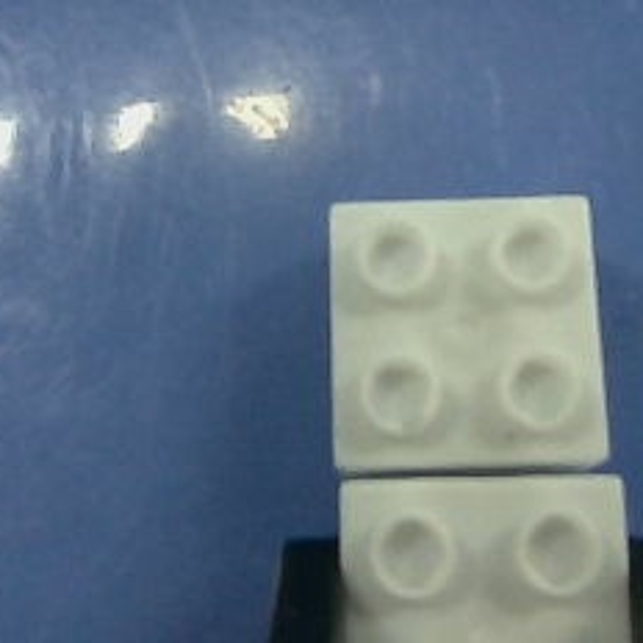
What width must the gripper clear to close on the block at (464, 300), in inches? From the image, the width of the block at (464, 300) is estimated at 1.2in.
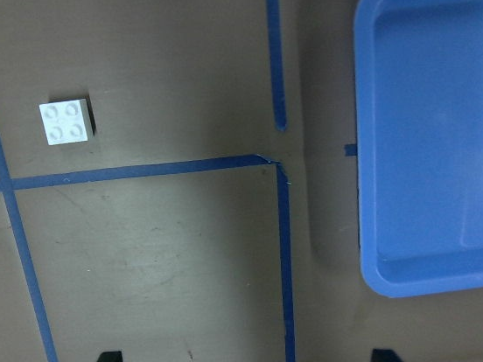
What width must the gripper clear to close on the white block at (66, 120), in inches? From the image, the width of the white block at (66, 120) is estimated at 1.4in.
